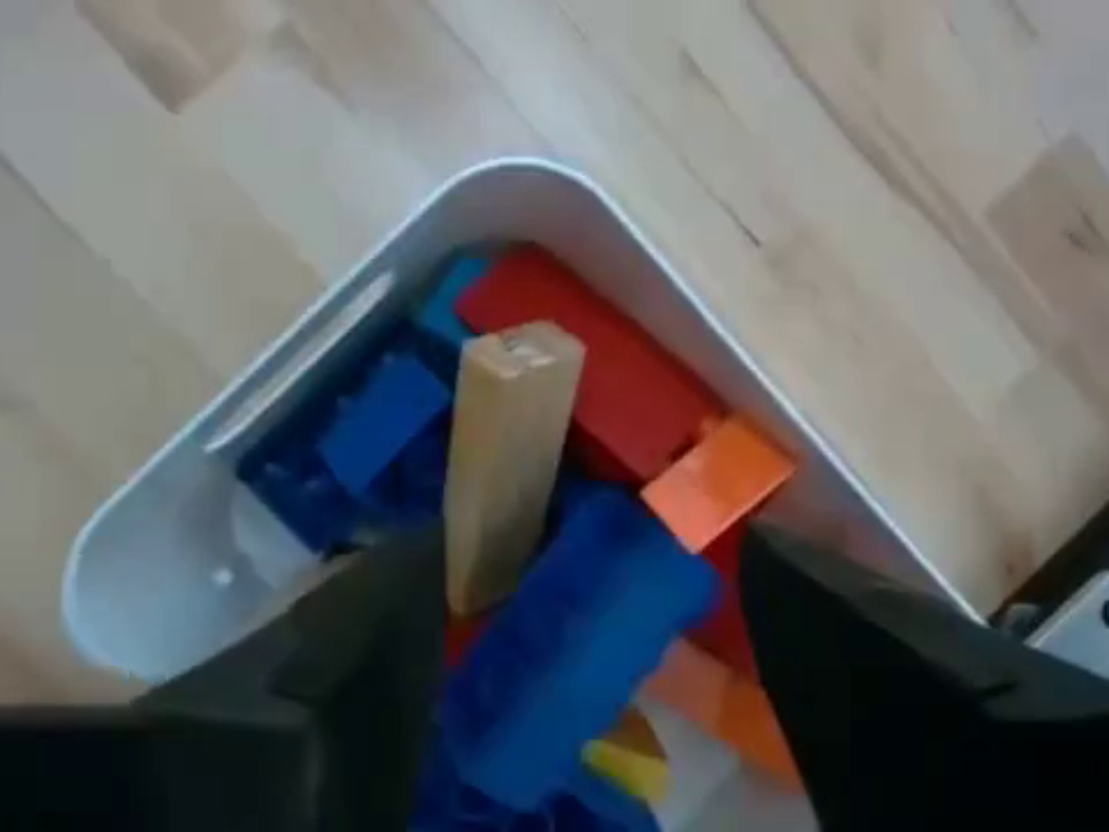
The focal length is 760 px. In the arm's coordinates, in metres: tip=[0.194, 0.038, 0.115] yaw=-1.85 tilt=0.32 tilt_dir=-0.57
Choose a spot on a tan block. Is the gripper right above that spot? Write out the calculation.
Tan block: at (514, 451)
Going straight down, the gripper lands at: (554, 493)
Gap right in the image ≈ -0.010 m
Gap up in the image ≈ 0.011 m
Image right, in the arm's axes = (cos(yaw), sin(yaw)) = (cos(-1.85), sin(-1.85)) = (-0.276, -0.961)
Image up, in the arm's axes = (-sin(yaw), cos(yaw)) = (0.961, -0.276)
Move = gap right × image right + gap up × image up = -0.010 × (-0.276, -0.961) + 0.011 × (0.961, -0.276) = (0.013, 0.007) m
Target = tip + move = (0.194, 0.038) + (0.013, 0.007) = (0.207, 0.045) m
Distance to move = √(0.013² + 0.007²) = 0.015 m
Lined up (within 0.02 m)? 0.015 < 0.02, so yes
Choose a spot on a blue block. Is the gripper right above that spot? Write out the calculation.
Blue block: at (576, 625)
Going straight down, the gripper lands at: (554, 493)
Gap right in the image ≈ 0.003 m
Gap up in the image ≈ -0.026 m
Image right, in the arm's axes = (cos(yaw), sin(yaw)) = (cos(-1.85), sin(-1.85)) = (-0.276, -0.961)
Image up, in the arm's axes = (-sin(yaw), cos(yaw)) = (0.961, -0.276)
Move = gap right × image right + gap up × image up = 0.003 × (-0.276, -0.961) + (-0.026) × (0.961, -0.276) = (-0.026, 0.004) m
Target = tip + move = (0.194, 0.038) + (-0.026, 0.004) = (0.168, 0.042) m
Distance to move = √((-0.026)² + 0.004²) = 0.026 m
Lined up (within 0.02 m)? 0.026 ≥ 0.02, so no
